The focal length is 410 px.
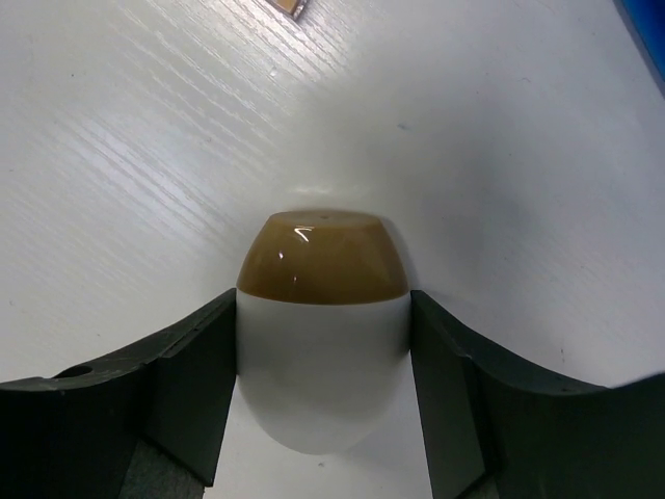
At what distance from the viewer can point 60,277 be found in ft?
0.489

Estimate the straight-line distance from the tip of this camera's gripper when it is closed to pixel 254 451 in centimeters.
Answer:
8.2

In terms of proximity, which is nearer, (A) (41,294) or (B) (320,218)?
(B) (320,218)

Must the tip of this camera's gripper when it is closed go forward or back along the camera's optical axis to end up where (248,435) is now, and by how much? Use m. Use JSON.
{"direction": "forward", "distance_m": 0.024}

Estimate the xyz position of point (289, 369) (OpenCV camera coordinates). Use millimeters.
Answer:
(-16, 37, 123)

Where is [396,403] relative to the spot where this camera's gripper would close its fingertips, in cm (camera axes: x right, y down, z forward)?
(2.8, 4.4, 1.5)

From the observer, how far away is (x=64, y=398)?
53mm

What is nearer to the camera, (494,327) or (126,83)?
(126,83)

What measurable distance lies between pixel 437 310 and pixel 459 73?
0.231 feet

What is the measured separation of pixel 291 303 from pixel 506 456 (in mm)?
72

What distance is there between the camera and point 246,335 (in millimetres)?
128

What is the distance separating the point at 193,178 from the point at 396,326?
0.082 metres

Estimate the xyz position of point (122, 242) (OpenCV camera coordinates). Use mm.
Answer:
(-78, -1, 143)

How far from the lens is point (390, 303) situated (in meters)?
0.126

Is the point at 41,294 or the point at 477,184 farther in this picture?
the point at 41,294

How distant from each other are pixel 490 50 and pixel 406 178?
44 millimetres

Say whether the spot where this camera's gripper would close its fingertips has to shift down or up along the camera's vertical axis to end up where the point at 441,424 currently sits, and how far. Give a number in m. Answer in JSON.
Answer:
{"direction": "down", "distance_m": 0.025}

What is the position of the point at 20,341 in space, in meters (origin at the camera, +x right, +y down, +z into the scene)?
(-0.128, 0.038, 0.160)

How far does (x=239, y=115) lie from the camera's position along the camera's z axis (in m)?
0.126

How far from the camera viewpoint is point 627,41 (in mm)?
115

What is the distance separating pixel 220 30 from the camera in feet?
0.387

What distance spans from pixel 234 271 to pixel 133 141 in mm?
54

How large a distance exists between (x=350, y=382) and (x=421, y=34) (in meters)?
0.105

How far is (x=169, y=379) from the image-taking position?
0.277 ft

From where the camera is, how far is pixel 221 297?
0.131 m
